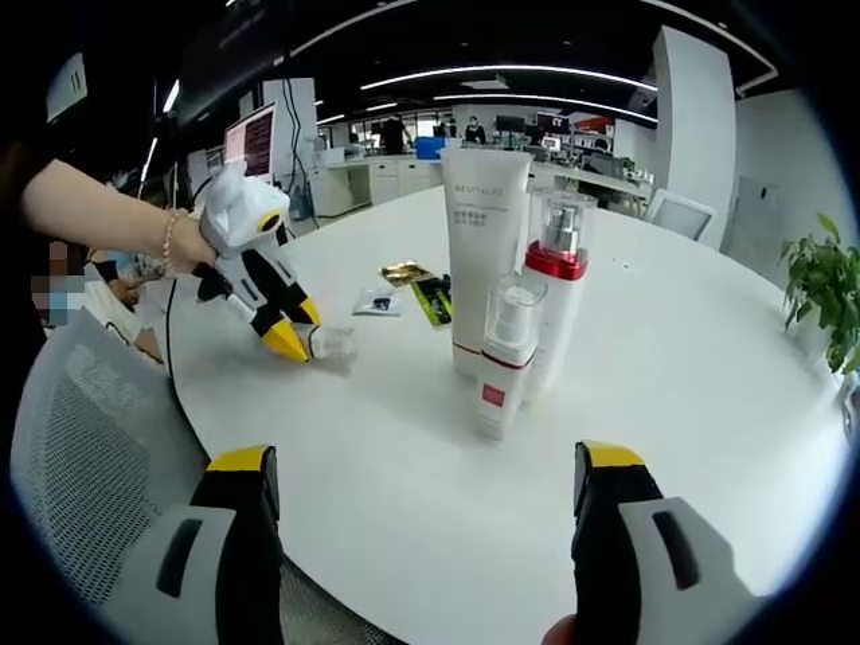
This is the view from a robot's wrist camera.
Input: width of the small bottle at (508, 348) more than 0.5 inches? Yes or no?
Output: yes
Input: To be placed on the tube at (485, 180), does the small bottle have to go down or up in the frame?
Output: up
